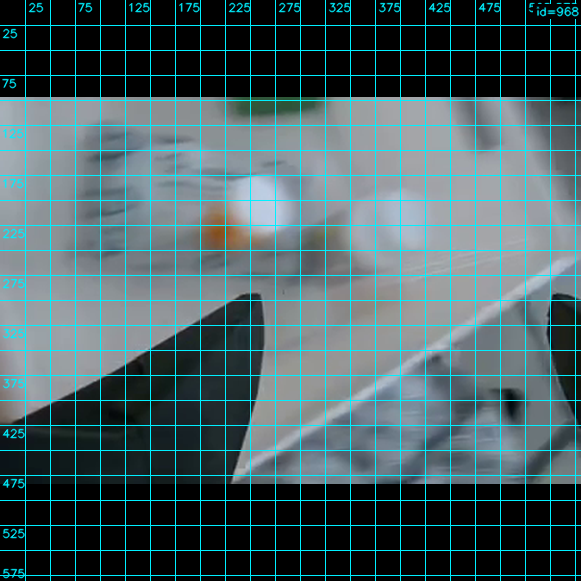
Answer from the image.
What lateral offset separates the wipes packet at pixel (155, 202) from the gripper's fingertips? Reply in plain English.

17 centimeters to the left.

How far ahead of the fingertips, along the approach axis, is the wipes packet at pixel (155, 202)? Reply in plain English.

27 centimeters.

